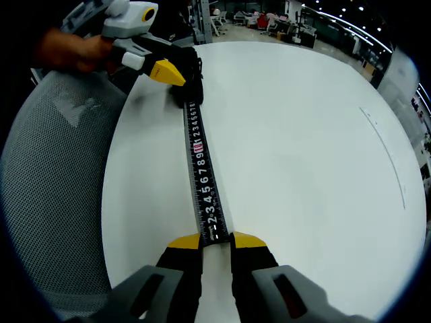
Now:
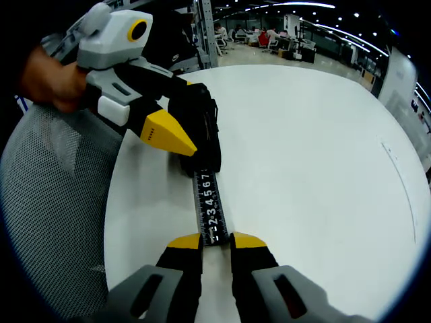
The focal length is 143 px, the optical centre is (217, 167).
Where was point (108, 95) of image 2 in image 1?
[131, 51]
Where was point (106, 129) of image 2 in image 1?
[114, 89]
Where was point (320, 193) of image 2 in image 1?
[285, 121]
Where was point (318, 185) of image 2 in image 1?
[282, 116]
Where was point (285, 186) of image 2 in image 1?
[253, 113]
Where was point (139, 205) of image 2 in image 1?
[141, 132]
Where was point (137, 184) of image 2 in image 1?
[140, 120]
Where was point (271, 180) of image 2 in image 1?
[242, 109]
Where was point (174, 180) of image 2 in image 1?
[169, 112]
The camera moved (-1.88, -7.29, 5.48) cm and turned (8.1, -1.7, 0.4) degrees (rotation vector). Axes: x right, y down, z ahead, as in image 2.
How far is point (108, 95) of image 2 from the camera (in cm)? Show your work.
Same point in image 1: (131, 51)
Lens distortion: too large to triangulate
Estimated depth ≈ 8.1 cm
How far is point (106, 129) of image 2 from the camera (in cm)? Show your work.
Same point in image 1: (114, 89)
Lens distortion: too large to triangulate
Estimated depth ≈ 20.7 cm
